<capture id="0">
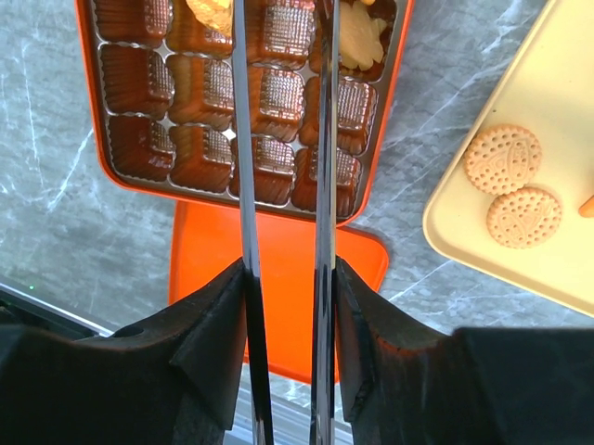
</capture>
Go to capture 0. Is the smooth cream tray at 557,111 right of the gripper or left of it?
right
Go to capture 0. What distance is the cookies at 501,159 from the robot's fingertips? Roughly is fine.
177 millimetres
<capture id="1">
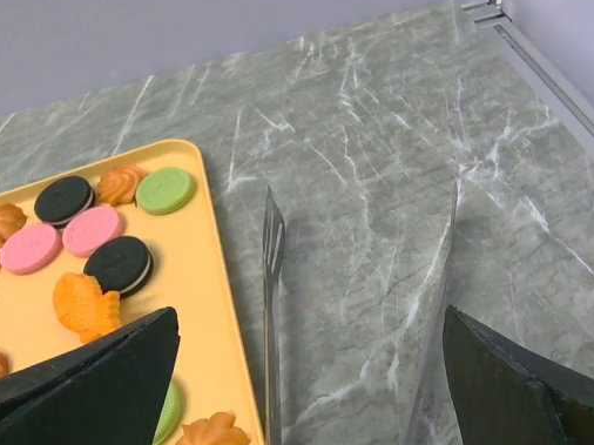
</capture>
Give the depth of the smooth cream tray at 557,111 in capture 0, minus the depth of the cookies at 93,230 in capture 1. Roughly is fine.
-107 millimetres
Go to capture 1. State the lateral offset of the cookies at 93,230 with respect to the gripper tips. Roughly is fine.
left: 167 millimetres
